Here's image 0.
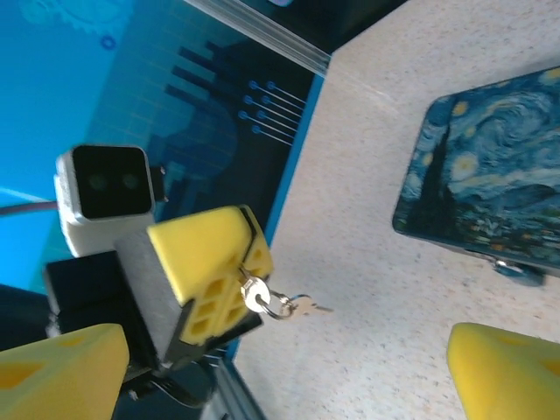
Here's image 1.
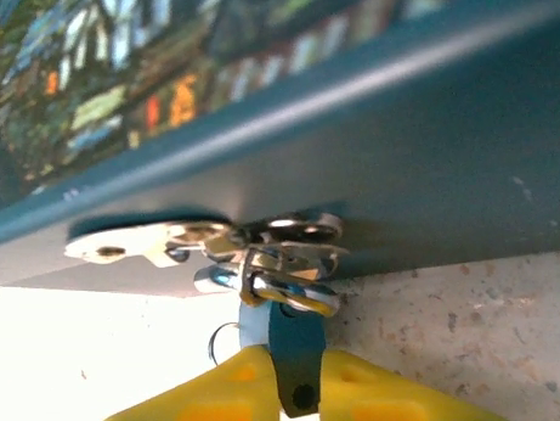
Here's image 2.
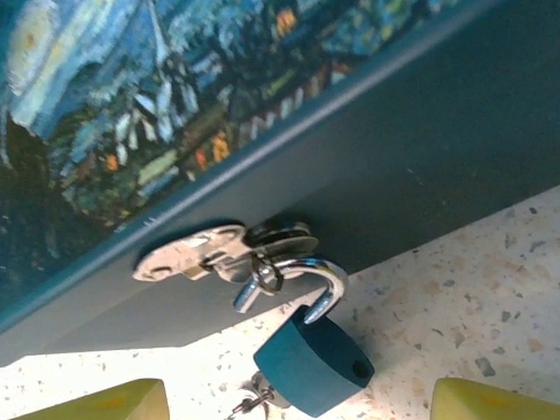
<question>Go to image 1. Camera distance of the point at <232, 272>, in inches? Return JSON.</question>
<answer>{"value_in": 3.2}</answer>
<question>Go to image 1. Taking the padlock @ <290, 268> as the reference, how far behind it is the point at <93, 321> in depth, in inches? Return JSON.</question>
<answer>{"value_in": 4.0}</answer>
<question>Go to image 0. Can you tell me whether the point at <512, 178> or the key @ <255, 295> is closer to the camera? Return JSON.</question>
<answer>{"value": "key @ <255, 295>"}</answer>
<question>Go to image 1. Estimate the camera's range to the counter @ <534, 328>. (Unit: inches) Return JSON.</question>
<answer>{"value_in": 3.2}</answer>
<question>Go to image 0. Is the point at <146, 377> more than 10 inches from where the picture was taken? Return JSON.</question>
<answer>{"value": false}</answer>
